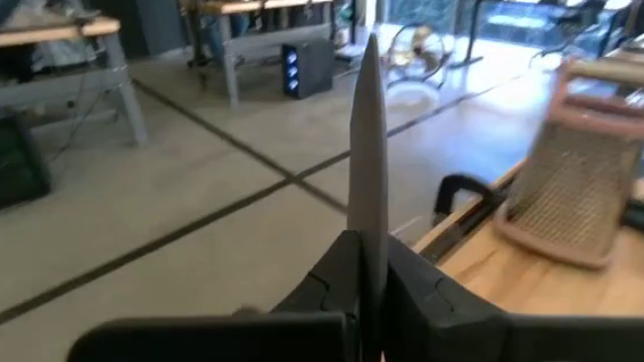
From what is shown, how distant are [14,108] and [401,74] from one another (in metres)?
3.15

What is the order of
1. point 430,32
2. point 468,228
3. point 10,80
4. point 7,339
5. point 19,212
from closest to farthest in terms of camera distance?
point 468,228, point 7,339, point 19,212, point 10,80, point 430,32

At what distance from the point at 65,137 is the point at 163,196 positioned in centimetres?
130.7

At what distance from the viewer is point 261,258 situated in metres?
1.75

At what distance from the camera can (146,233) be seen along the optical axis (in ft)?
6.30

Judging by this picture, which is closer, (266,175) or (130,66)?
(266,175)

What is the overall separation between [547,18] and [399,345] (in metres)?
4.50

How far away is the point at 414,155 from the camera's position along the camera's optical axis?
2.55 m

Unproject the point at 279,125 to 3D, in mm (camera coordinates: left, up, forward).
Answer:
(345, 450, 3027)

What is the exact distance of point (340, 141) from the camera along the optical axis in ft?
9.07

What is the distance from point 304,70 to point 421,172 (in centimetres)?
161.9

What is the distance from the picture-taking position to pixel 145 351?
36mm

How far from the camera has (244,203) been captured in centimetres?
213.8

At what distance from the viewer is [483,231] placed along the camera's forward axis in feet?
1.80

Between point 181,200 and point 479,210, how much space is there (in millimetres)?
1910

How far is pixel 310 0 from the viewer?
11.135ft

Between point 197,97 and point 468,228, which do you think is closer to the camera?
point 468,228

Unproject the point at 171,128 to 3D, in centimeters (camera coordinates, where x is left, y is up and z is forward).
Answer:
(122.3, 43.1, 303.6)

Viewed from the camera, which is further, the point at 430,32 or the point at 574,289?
the point at 430,32

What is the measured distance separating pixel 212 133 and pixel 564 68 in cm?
275.1

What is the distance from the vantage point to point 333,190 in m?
2.22

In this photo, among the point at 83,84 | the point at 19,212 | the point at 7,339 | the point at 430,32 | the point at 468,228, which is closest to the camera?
the point at 468,228

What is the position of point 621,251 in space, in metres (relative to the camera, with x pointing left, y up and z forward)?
(-0.430, -0.100, 0.507)
